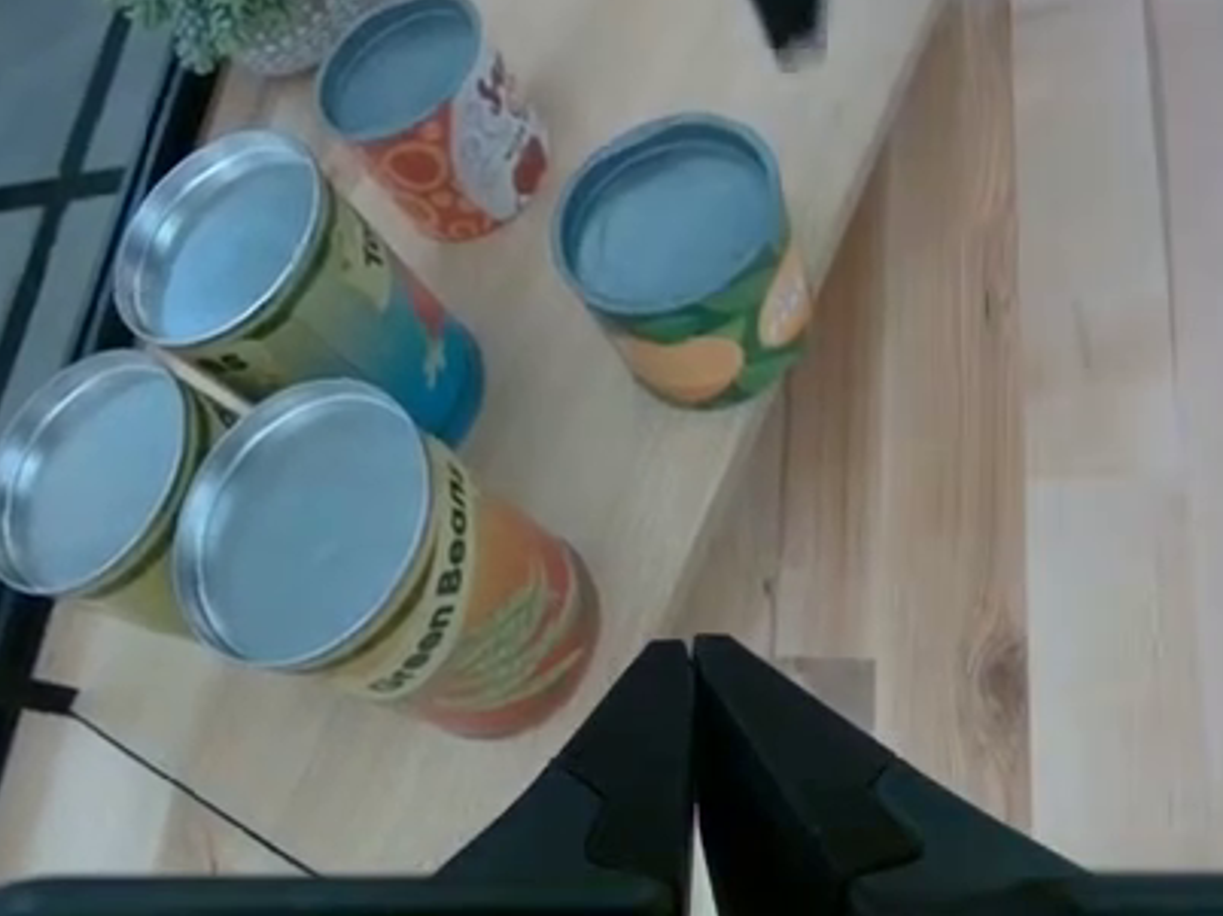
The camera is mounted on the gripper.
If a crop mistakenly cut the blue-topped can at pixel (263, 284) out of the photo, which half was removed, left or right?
left
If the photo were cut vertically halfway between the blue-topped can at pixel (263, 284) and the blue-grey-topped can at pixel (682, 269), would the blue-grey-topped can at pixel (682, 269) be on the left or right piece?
right
